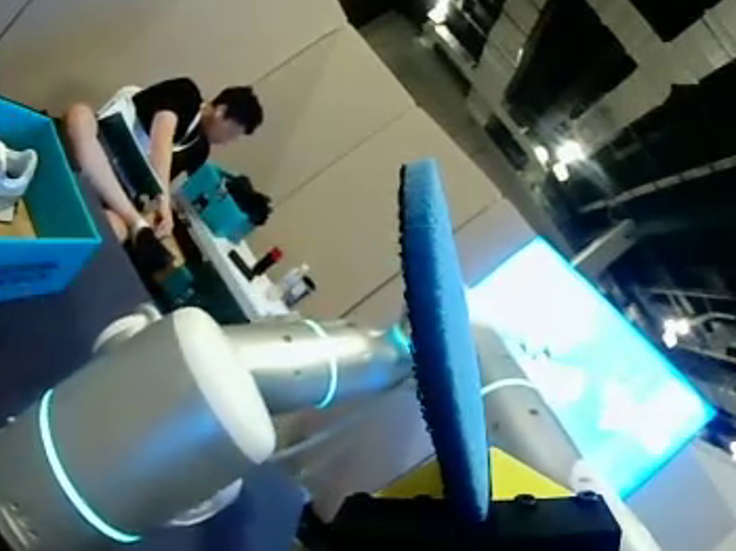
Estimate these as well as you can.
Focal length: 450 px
Prompt: Range to point x=148, y=465, in metres? Tell me briefly.
Response: Seen from the camera, point x=148, y=465 lies at a depth of 0.19m.

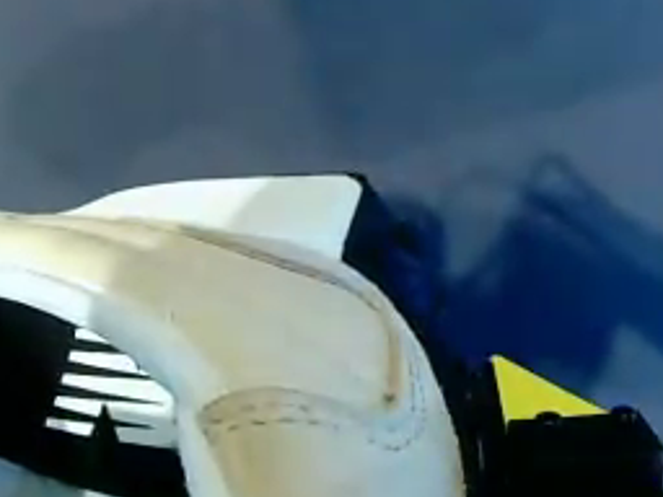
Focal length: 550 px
Prompt: Range to point x=635, y=50, in metres? Tell me briefly.
Response: Seen from the camera, point x=635, y=50 lies at a depth of 0.38m.

